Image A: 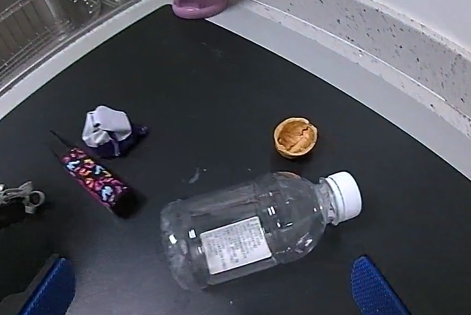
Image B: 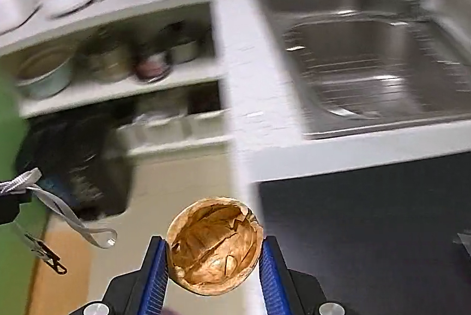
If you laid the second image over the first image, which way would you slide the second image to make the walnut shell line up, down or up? Up
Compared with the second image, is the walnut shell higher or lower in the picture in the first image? Higher
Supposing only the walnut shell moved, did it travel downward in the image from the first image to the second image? Yes
